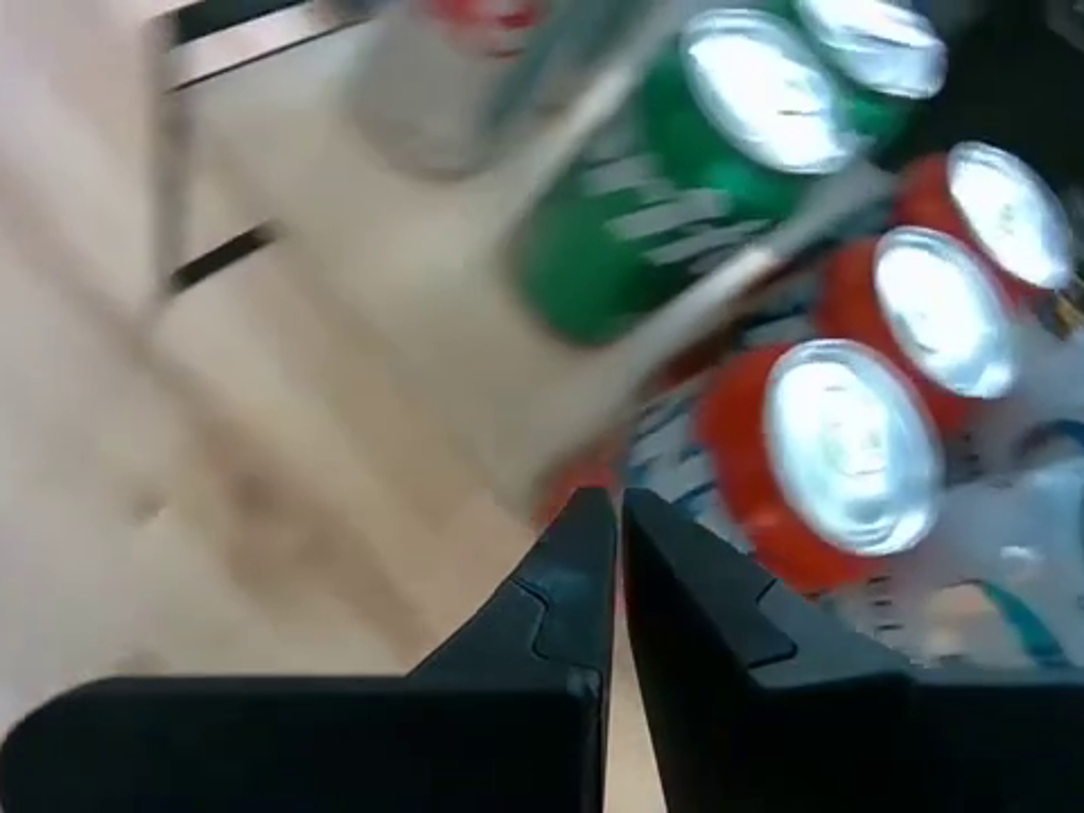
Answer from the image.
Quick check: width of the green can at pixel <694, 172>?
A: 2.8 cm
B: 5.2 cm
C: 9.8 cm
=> B
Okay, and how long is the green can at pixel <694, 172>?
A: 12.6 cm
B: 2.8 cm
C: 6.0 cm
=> A
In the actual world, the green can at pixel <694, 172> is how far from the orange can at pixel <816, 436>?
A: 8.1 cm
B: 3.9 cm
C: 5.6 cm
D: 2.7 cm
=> A
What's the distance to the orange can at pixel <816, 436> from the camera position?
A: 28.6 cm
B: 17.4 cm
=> B
